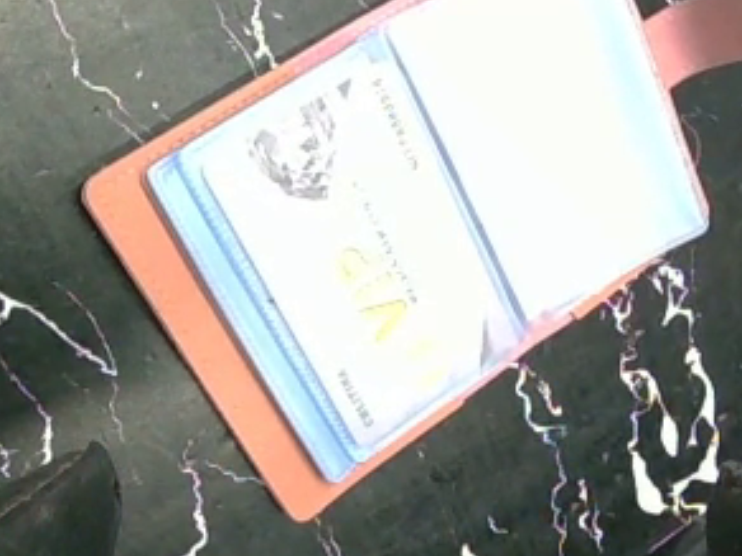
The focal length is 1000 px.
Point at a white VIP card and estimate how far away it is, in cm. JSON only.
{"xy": [326, 181], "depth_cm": 24.2}
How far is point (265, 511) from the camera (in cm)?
26.5
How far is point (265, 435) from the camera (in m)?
0.255
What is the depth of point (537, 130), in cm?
26.5
